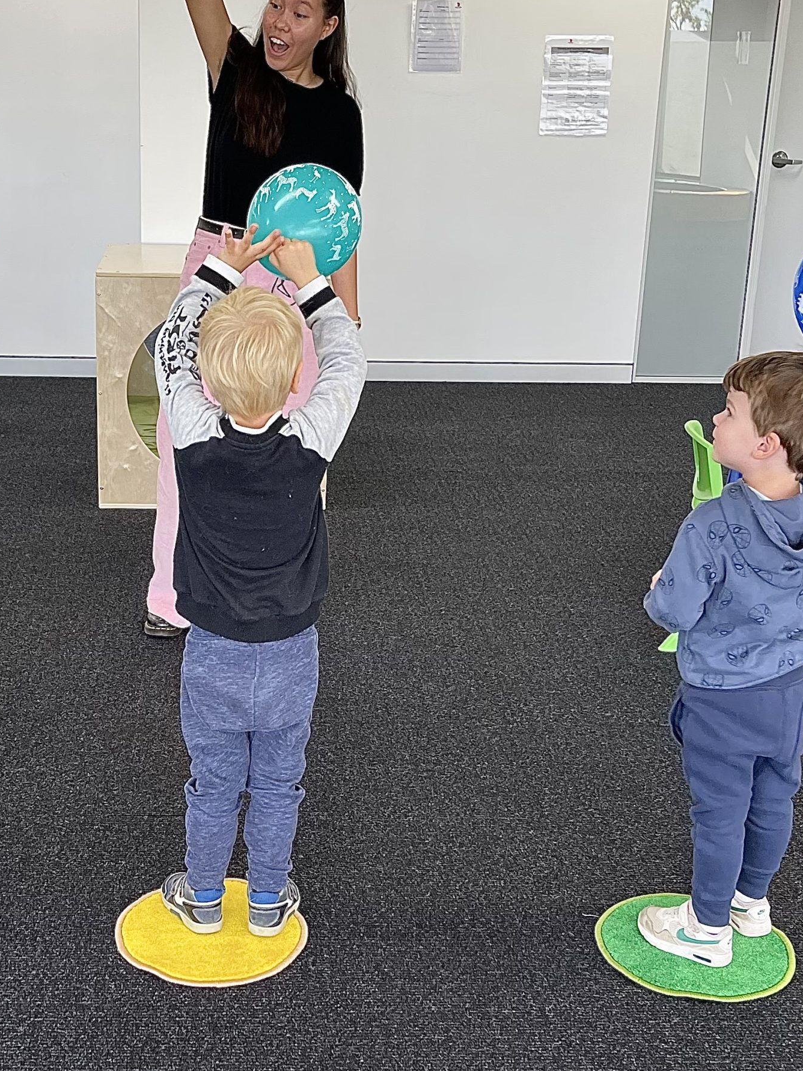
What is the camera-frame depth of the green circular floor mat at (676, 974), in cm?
204.9
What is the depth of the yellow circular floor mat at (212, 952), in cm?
207.2
